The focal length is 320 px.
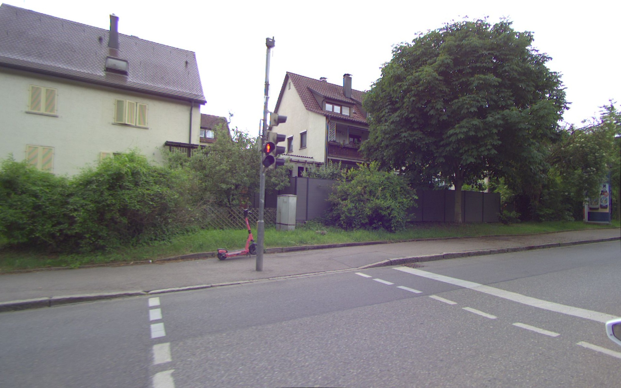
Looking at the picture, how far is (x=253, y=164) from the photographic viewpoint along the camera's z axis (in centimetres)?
1465

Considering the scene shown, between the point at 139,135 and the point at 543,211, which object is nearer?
the point at 139,135

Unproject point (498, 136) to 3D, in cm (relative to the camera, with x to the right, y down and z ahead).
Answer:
(793, -247, 1361)

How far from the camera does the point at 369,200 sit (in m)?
12.5

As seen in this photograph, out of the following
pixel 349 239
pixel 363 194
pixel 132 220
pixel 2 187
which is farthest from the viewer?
pixel 363 194

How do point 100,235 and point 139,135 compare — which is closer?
point 100,235

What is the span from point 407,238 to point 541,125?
7.05 m

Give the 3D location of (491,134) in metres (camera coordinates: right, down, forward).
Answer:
(7.12, -2.35, 12.70)

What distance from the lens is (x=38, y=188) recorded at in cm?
740

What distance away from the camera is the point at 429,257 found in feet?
29.4

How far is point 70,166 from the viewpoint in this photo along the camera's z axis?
16.7m

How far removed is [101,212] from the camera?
7.71 metres

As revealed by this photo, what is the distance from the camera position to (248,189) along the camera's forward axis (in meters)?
17.4

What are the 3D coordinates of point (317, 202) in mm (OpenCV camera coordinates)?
(193, 291, 14483)

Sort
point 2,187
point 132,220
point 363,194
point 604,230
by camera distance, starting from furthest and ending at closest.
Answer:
1. point 604,230
2. point 363,194
3. point 132,220
4. point 2,187

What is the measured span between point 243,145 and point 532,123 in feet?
38.2

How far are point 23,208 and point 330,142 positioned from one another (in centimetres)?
1813

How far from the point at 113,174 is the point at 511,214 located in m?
20.2

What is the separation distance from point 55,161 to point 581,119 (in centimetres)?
3012

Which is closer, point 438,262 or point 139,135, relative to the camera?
point 438,262

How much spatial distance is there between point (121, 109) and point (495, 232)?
20252 millimetres

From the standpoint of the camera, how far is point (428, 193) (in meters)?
18.1

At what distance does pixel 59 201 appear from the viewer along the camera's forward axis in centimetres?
766
